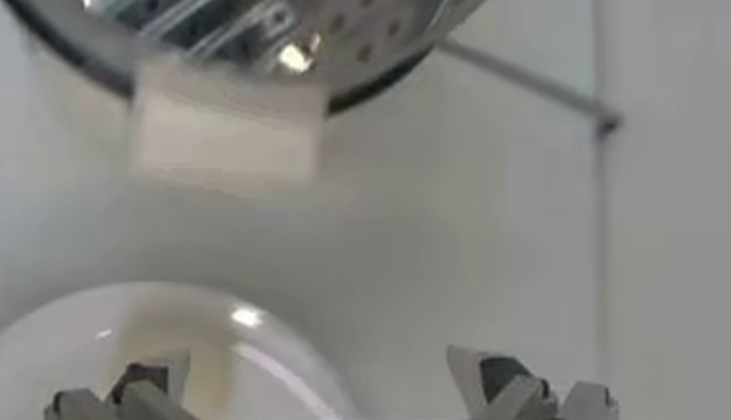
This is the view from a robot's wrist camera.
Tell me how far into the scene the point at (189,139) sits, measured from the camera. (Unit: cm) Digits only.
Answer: 27.6
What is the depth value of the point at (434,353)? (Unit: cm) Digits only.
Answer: 50.3
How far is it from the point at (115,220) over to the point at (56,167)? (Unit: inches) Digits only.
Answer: 2.2
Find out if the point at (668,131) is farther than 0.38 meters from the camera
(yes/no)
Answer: yes
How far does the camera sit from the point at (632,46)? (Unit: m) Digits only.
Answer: 0.615
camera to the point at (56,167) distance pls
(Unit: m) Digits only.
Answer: 0.436
